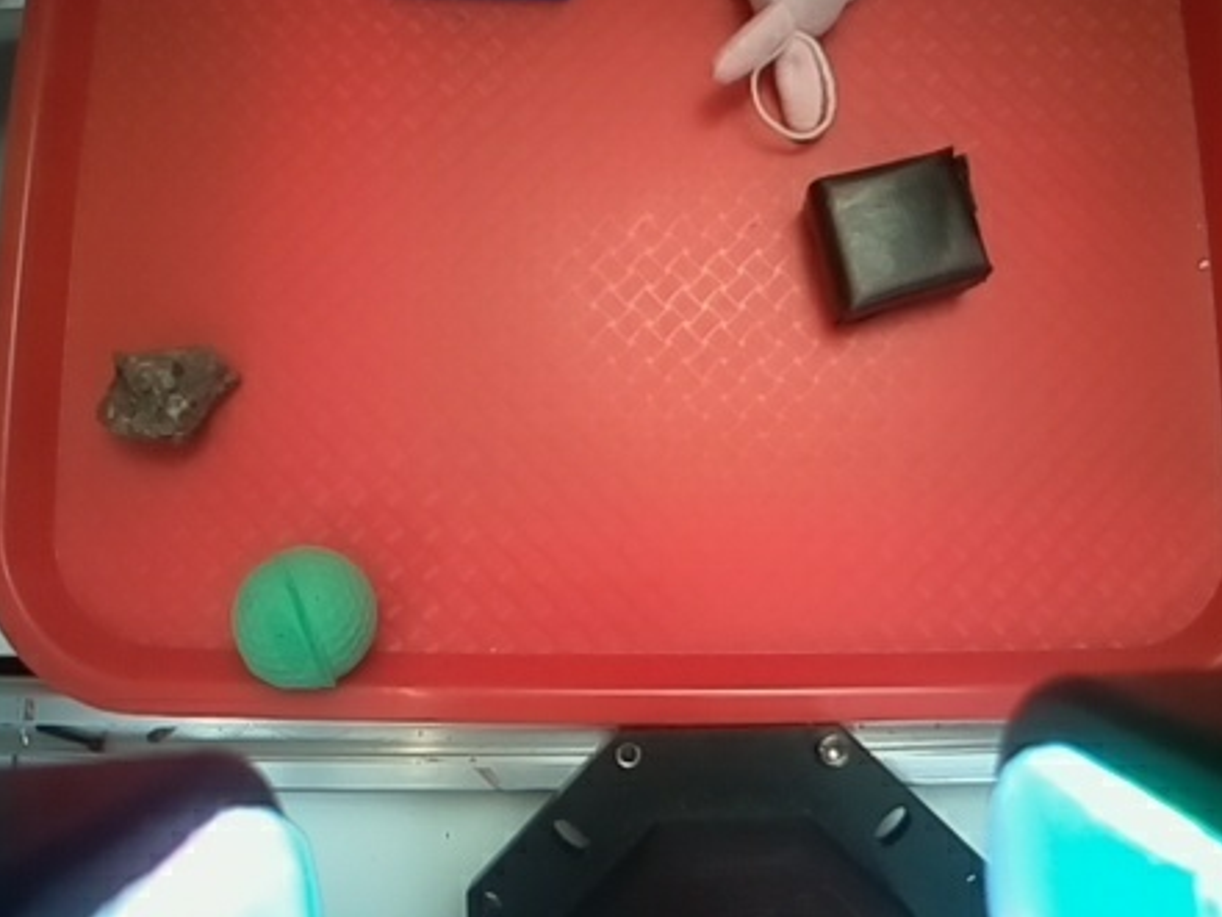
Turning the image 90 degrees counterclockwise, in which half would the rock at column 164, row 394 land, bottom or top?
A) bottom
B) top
A

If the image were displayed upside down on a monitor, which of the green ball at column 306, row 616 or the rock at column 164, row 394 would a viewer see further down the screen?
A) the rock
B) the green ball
A

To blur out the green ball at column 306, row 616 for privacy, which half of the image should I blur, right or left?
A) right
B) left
B

